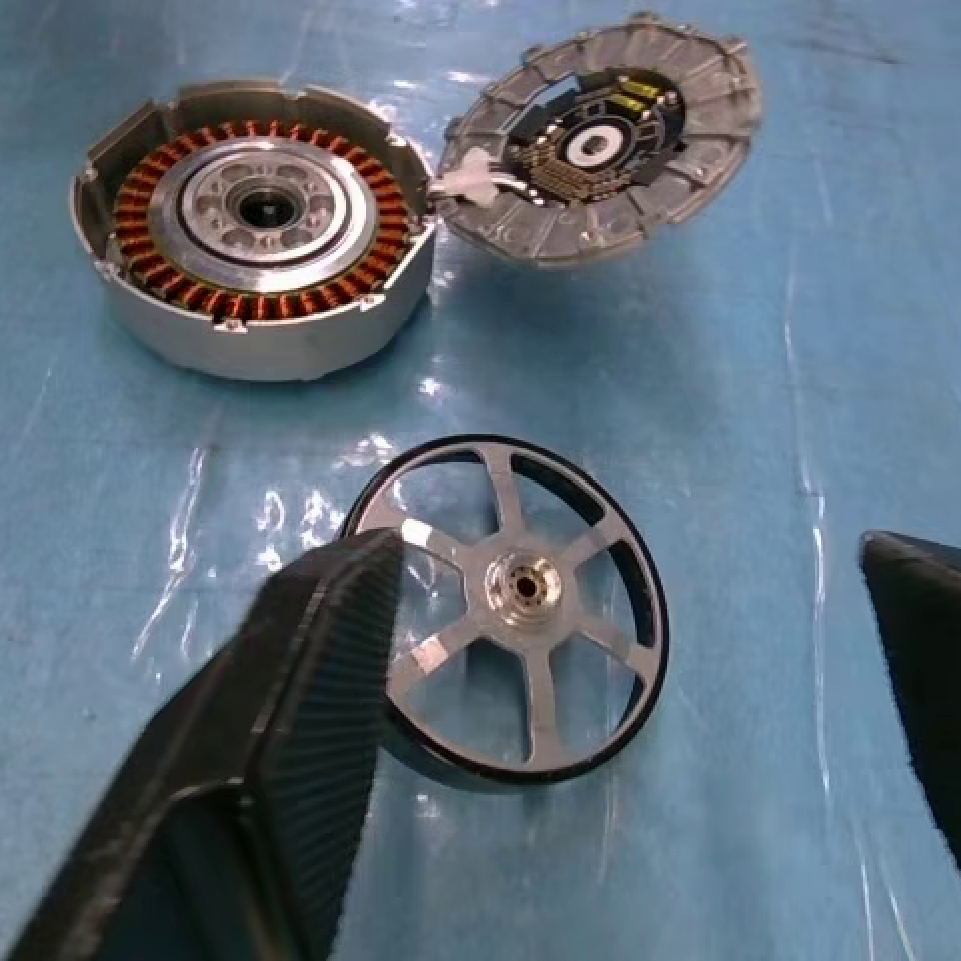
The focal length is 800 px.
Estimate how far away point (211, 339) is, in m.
0.205
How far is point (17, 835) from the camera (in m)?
0.163
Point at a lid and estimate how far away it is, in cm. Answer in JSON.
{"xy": [619, 129], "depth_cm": 22.1}
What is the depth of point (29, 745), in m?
0.171
